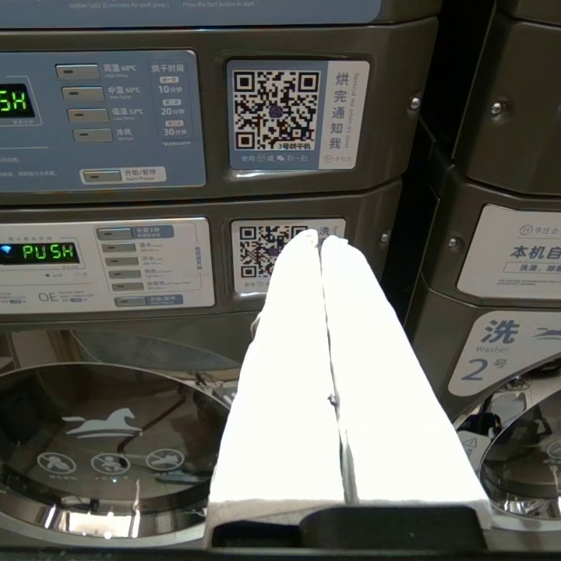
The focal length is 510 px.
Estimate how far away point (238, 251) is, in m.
0.460
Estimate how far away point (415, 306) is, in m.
0.578
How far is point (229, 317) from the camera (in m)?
0.516
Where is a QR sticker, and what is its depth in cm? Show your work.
Location: (276, 94)
Opposite edges: (233, 110), (318, 110)
Size in pixels = 318 - 233 = 85 px
Actual size: about 6.2 cm
Depth = focal length * actual size / size in pixels = 510 * 6.2 / 85 = 37.2 cm
